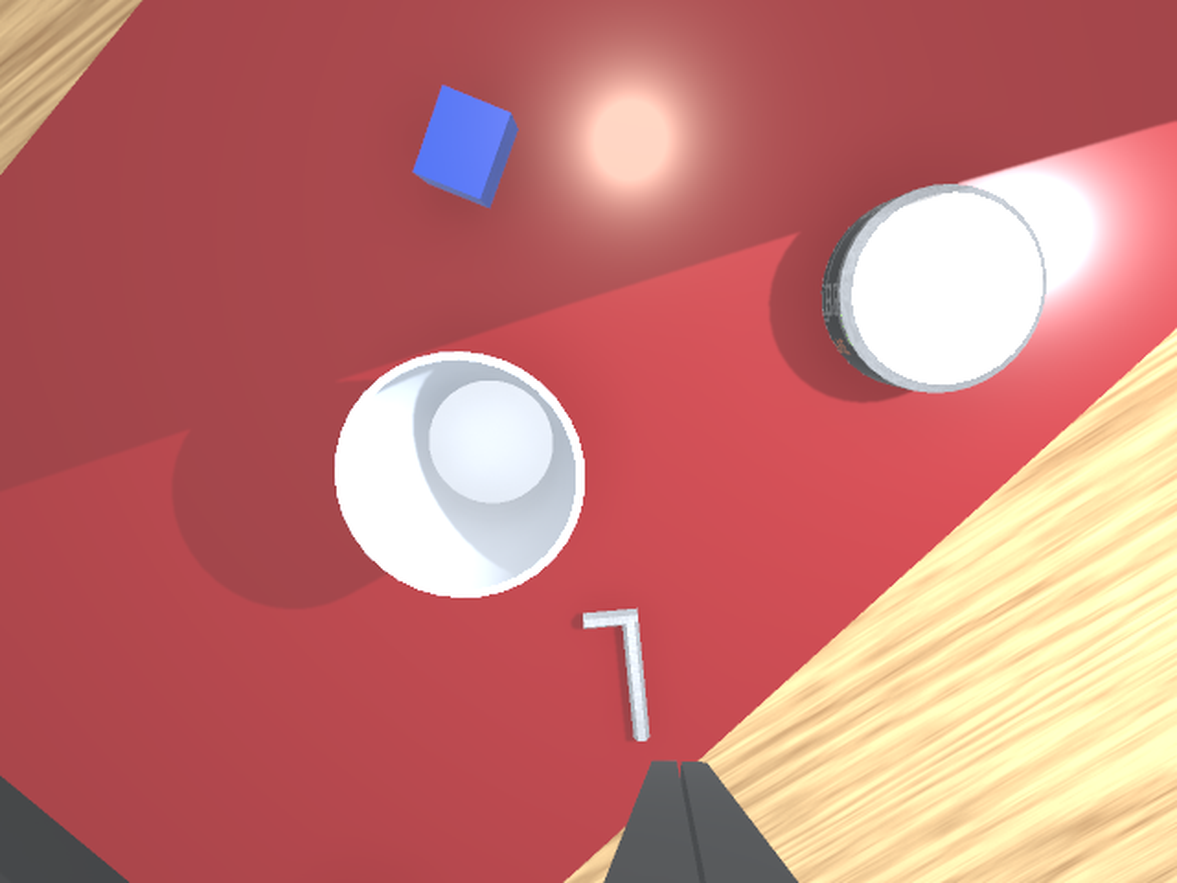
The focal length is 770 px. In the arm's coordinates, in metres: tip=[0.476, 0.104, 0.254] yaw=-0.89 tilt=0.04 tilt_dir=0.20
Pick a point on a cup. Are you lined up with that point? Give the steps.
Cup: pixel (460, 473)
Going straight down, the gripper lands at: (625, 453)
Offset right in the image ≈ -0.077 m
Offset up in the image ≈ -0.010 m
Image right, in the arm's axes = (cos(yaw), sin(yaw)) = (cos(-0.89), sin(-0.89)) = (0.629, -0.777)
Image up, in the arm's axes = (-sin(yaw), cos(yaw)) = (0.777, 0.629)
Move = offset right · image right + offset up · image up = -0.077 · (0.629, -0.777) + (-0.010) · (0.777, 0.629) = (-0.056, 0.054) m
Goal = tip + move = (0.476, 0.104) + (-0.056, 0.054) = (0.420, 0.158) m
Length of the move = √((-0.056)² + 0.054²) = 0.078 m
Lined up (within 0.02 m)? 0.078 ≥ 0.02, so no
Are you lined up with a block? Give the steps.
Block: pixel (466, 146)
Going straight down, the gripper lands at: (625, 453)
Offset right in the image ≈ -0.068 m
Offset up in the image ≈ 0.132 m
Image right, in the arm's axes = (cos(yaw), sin(yaw)) = (cos(-0.89), sin(-0.89)) = (0.629, -0.777)
Image up, in the arm's axes = (-sin(yaw), cos(yaw)) = (0.777, 0.629)
Move = offset right · image right + offset up · image up = -0.068 · (0.629, -0.777) + 0.132 · (0.777, 0.629) = (0.060, 0.136) m
Goal = tip + move = (0.476, 0.104) + (0.060, 0.136) = (0.536, 0.240) m
Length of the move = √(0.060² + 0.136²) = 0.149 m
Lined up (within 0.02 m)? 0.149 ≥ 0.02, so no
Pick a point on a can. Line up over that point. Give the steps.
Can: pixel (935, 289)
Going straight down, the gripper lands at: (625, 453)
Offset right in the image ≈ 0.125 m
Offset up in the image ≈ 0.076 m
Image right, in the arm's axes = (cos(yaw), sin(yaw)) = (cos(-0.89), sin(-0.89)) = (0.629, -0.777)
Image up, in the arm's axes = (-sin(yaw), cos(yaw)) = (0.777, 0.629)
Move = offset right · image right + offset up · image up = 0.125 · (0.629, -0.777) + 0.076 · (0.777, 0.629) = (0.138, -0.049) m
Goal = tip + move = (0.476, 0.104) + (0.138, -0.049) = (0.614, 0.055) m
Length of the move = √(0.138² + (-0.049)²) = 0.146 m
Lined up before the move (within 0.02 m)? 0.146 ≥ 0.02, so no
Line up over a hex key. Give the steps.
Hex key: pixel (631, 659)
Going straight down, the gripper lands at: (625, 453)
Offset right in the image ≈ 0.005 m
Offset up in the image ≈ -0.100 m
Image right, in the arm's axes = (cos(yaw), sin(yaw)) = (cos(-0.89), sin(-0.89)) = (0.629, -0.777)
Image up, in the arm's axes = (-sin(yaw), cos(yaw)) = (0.777, 0.629)
Move = offset right · image right + offset up · image up = 0.005 · (0.629, -0.777) + (-0.100) · (0.777, 0.629) = (-0.075, -0.067) m
Goal = tip + move = (0.476, 0.104) + (-0.075, -0.067) = (0.401, 0.037) m
Length of the move = √((-0.075)² + (-0.067)²) = 0.101 m
Lined up before the move (within 0.02 m)? 0.101 ≥ 0.02, so no
